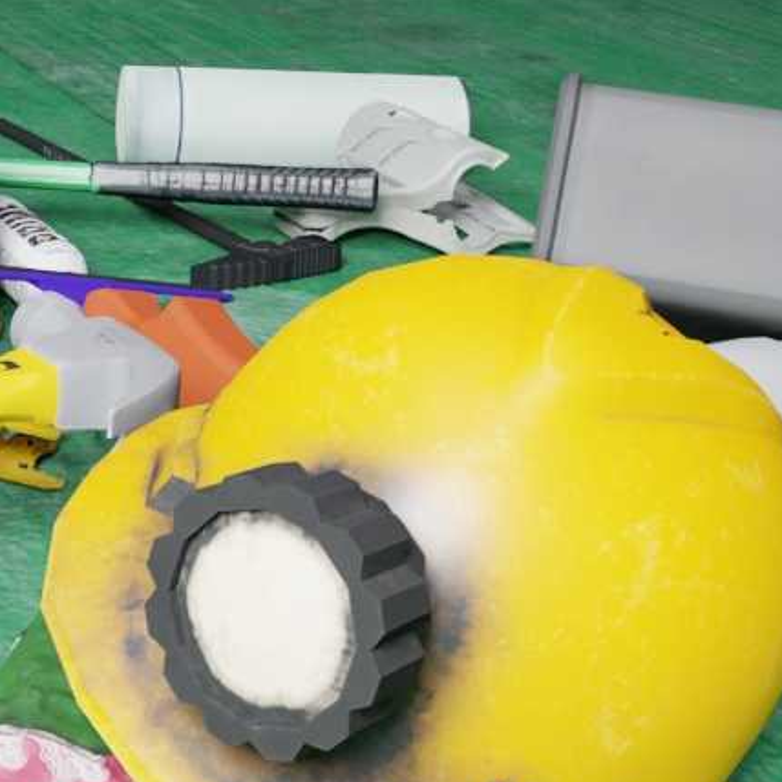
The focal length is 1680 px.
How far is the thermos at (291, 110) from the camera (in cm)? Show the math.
Edges: (114, 113), (471, 124)
True span across the line of sight ≈ 23.5 cm
Span in the image = √((471 − 114)² + (124 − 113)²) = 357 px
Depth = focal length × true span ÷ span in the image = 1680 × 23.5 ÷ 357 = 110.6 cm
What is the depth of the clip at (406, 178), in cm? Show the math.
Edges: (278, 210), (531, 241)
True span across the line of sight ≈ 15.2 cm
Span in the image = √((531 − 278)² + (241 − 210)²) = 255 px
Depth = focal length × true span ÷ span in the image = 1680 × 15.2 ÷ 255 = 100.1 cm
